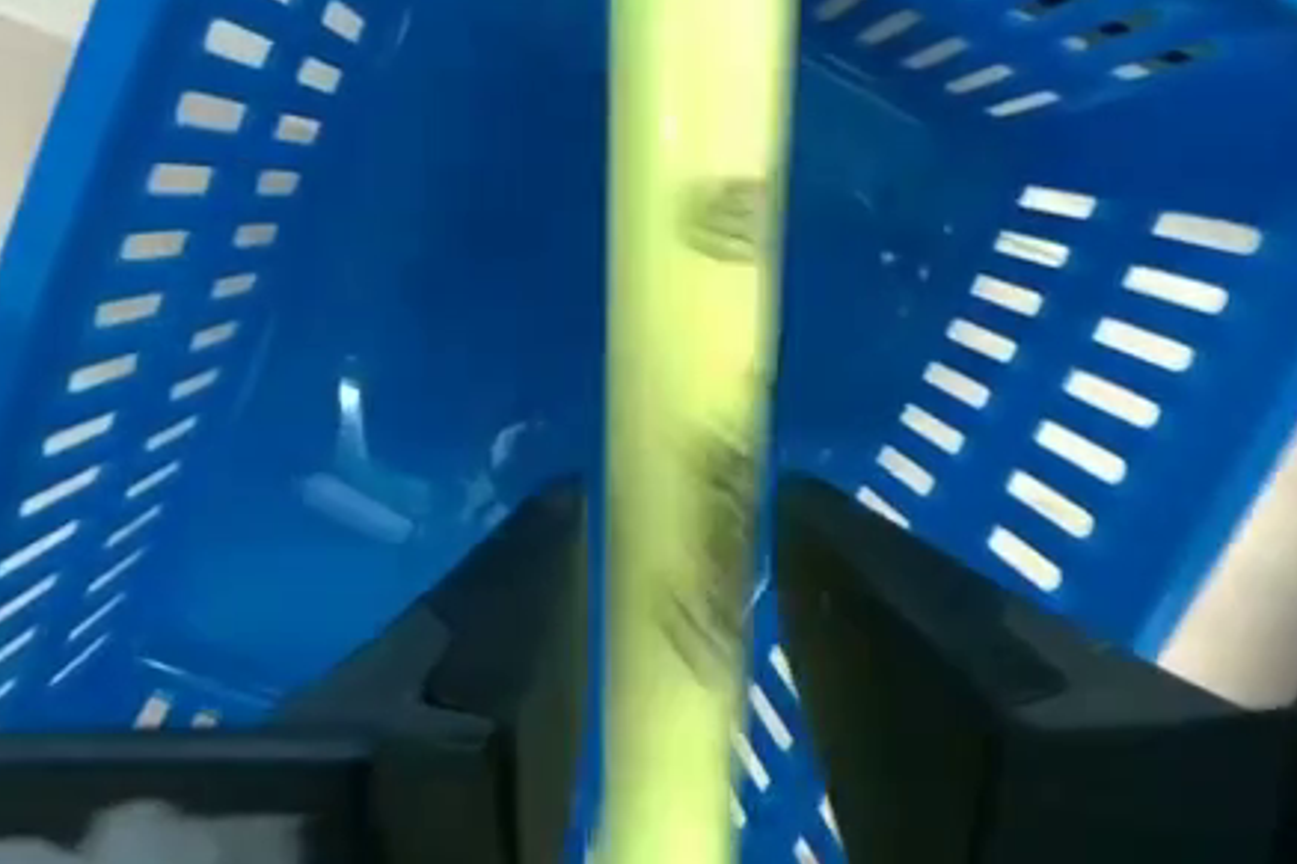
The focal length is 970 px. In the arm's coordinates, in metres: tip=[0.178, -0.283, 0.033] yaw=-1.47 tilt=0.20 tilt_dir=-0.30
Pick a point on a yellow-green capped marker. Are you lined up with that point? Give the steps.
Yellow-green capped marker: pixel (687, 277)
Where the gripper would land: (700, 521)
Gap right in the image ~ -0.003 m
Gap up in the image ~ 0.028 m
Image right, in the arm's axes = (cos(yaw), sin(yaw)) = (cos(-1.47), sin(-1.47)) = (0.101, -0.995)
Image up, in the arm's axes = (-sin(yaw), cos(yaw)) = (0.995, 0.101)
Move = gap right * image right + gap up * image up = -0.003 * (0.101, -0.995) + 0.028 * (0.995, 0.101) = (0.028, 0.006) m
Target = tip + move = (0.178, -0.283) + (0.028, 0.006) = (0.206, -0.277) m
Distance to move = sqrt(0.028**2 + 0.006**2) = 0.029 m
Lined up (within 0.02 m)? 0.029 >= 0.02, so no
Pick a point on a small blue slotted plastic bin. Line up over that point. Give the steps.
Small blue slotted plastic bin: pixel (289, 366)
Where the gripper would land: (700, 521)
Gap right in the image ~ -0.054 m
Gap up in the image ~ 0.011 m
Image right, in the arm's axes = (cos(yaw), sin(yaw)) = (cos(-1.47), sin(-1.47)) = (0.101, -0.995)
Image up, in the arm's axes = (-sin(yaw), cos(yaw)) = (0.995, 0.101)
Move = gap right * image right + gap up * image up = -0.054 * (0.101, -0.995) + 0.011 * (0.995, 0.101) = (0.005, 0.055) m
Target = tip + move = (0.178, -0.283) + (0.005, 0.055) = (0.183, -0.228) m
Distance to move = sqrt(0.005**2 + 0.055**2) = 0.055 m
Already lined up (within 0.02 m)? 0.055 >= 0.02, so no
